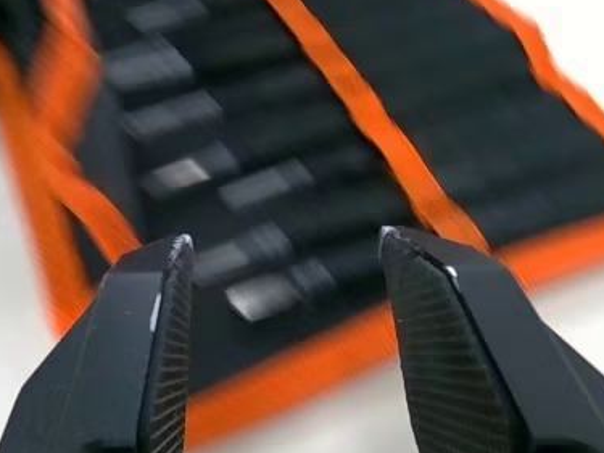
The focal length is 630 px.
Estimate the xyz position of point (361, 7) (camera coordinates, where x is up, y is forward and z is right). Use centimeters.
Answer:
(7.3, 21.3, 2.0)

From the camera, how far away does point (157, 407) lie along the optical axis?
62 mm

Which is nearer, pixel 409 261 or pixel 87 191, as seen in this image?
pixel 409 261

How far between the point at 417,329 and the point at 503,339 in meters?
0.020

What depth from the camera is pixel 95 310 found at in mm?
70

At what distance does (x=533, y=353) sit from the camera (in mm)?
66

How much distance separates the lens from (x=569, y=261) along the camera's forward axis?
0.155 m

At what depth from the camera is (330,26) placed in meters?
0.205

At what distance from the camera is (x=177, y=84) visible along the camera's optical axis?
0.604ft

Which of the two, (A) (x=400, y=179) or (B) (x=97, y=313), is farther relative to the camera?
(A) (x=400, y=179)

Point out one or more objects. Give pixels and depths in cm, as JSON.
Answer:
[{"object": "roll", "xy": [355, 100], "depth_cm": 18.5}]

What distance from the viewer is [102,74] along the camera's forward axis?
0.596 ft

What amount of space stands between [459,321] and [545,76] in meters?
0.148

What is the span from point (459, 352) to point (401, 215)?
0.093 m

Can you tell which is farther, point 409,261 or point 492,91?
point 492,91

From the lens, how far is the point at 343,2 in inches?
8.39

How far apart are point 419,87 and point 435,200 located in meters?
0.044

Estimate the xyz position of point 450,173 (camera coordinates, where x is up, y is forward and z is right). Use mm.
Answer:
(14, 170, 38)
